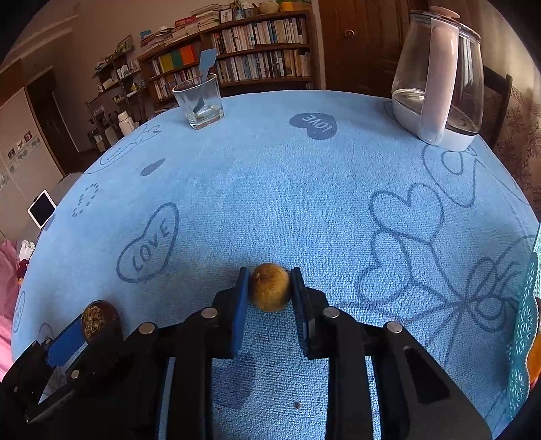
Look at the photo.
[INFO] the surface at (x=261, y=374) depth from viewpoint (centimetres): 9.3
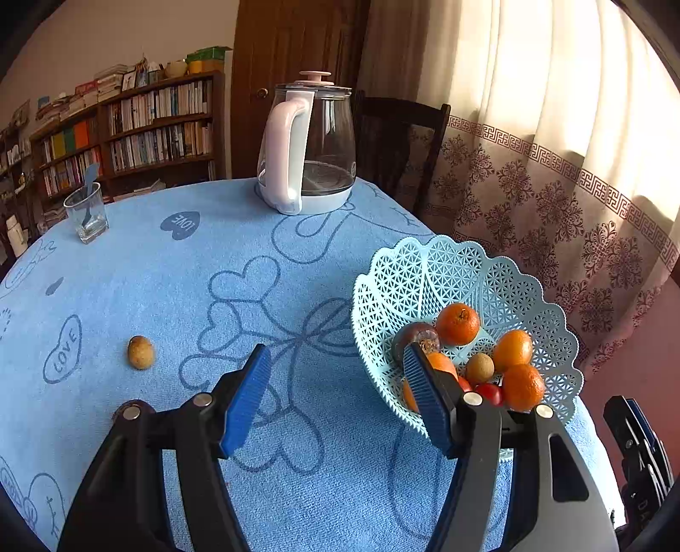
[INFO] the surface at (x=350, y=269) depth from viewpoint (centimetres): 28.0
